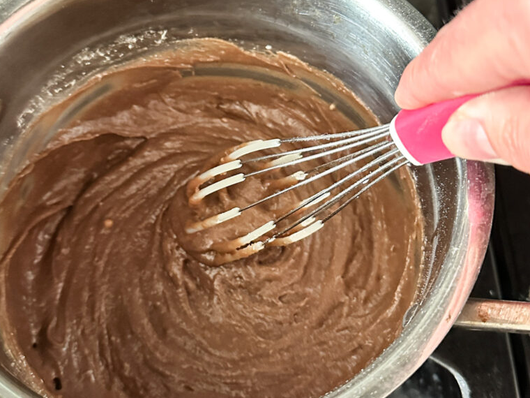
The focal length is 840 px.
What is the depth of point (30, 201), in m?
0.295
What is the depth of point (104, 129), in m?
0.309
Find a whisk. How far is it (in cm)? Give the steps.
Location: (332, 159)
Endpoints: (186, 225), (475, 95)
Size in the image = sqrt((475 - 186)**2 + (225 - 95)**2) = 317 px
Actual size ~ 11.0 cm
Distance = focal length * actual size / size in the image = 840 * 11.0 / 317 = 29.1 cm
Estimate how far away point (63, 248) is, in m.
0.300
